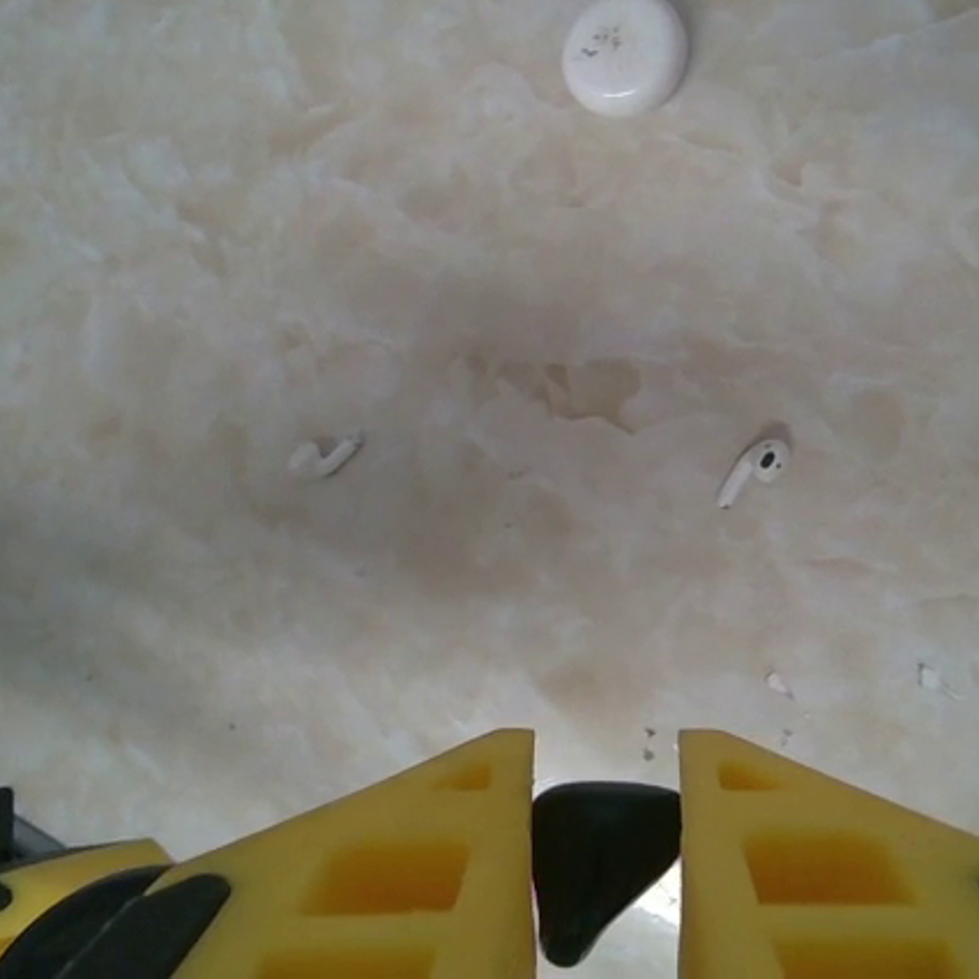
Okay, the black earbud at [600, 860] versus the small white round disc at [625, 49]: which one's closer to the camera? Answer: The black earbud
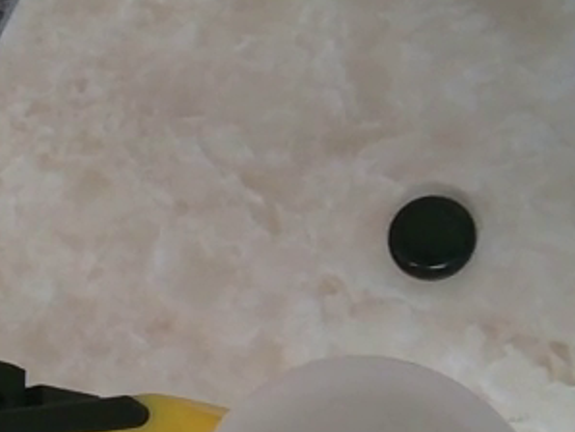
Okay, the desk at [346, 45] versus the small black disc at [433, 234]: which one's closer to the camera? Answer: The small black disc
